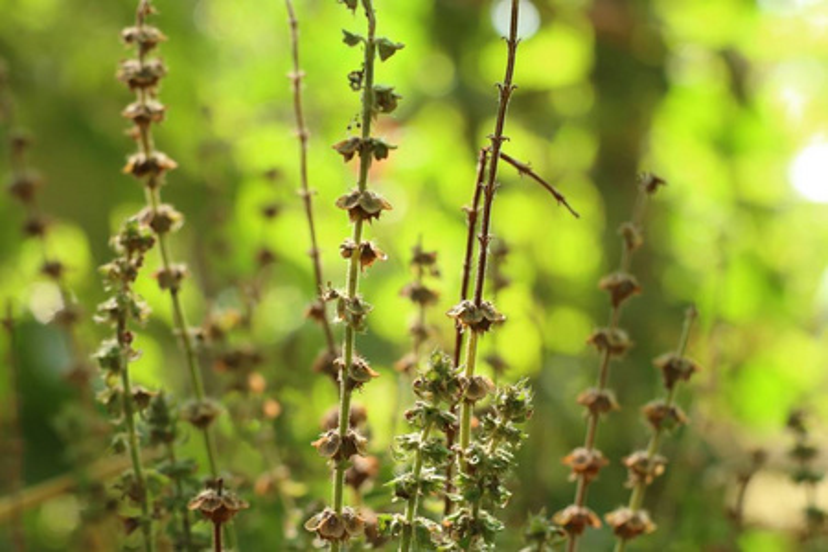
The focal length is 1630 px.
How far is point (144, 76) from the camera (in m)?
0.378
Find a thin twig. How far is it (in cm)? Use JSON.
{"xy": [540, 181], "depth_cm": 35.2}
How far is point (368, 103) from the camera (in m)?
0.328
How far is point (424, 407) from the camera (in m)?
0.335
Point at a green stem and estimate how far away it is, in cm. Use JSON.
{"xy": [466, 403], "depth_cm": 35.3}
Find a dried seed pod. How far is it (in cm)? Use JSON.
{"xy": [218, 503], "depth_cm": 34.7}
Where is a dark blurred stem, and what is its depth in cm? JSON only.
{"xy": [466, 295], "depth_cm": 37.4}
